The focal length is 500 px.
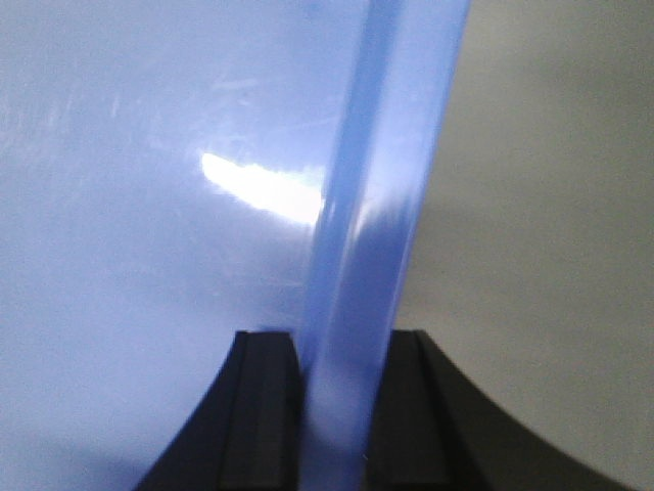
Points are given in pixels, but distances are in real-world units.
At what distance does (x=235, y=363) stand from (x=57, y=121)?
98 millimetres

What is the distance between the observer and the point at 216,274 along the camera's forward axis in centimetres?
15.2

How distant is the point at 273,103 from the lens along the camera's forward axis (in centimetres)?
14.4

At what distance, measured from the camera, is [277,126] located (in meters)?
0.145

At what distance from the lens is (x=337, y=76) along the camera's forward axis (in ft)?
0.469

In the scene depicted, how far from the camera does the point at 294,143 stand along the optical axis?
144 millimetres

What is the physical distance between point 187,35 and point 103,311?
85mm

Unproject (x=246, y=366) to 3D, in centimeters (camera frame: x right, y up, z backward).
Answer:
(-1.5, -2.6, -9.5)

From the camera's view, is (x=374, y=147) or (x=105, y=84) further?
(x=105, y=84)

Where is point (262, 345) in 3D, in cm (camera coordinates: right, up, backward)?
(-1.3, -2.4, -10.3)

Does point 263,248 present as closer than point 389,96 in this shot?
No

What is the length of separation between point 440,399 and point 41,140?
133mm

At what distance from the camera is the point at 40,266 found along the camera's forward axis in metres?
0.152

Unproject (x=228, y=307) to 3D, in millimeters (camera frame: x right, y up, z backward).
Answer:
(-29, -24, -152)

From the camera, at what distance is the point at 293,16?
145 millimetres

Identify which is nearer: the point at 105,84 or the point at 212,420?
the point at 212,420

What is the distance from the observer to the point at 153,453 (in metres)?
0.153

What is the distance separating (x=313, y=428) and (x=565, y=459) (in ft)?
0.154

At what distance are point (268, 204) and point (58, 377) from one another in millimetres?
83

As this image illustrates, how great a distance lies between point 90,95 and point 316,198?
0.072 meters

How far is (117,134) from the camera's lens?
14.8cm
